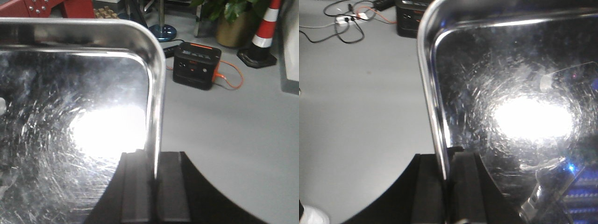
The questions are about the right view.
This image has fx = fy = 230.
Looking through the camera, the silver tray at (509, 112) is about 6.5 inches away.
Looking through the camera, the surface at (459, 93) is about 6.5 inches away.
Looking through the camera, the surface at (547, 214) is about 6.4 inches away.
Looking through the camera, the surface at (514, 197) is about 6.5 inches away.
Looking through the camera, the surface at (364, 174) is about 46.2 inches away.
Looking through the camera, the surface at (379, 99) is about 55.8 inches away.
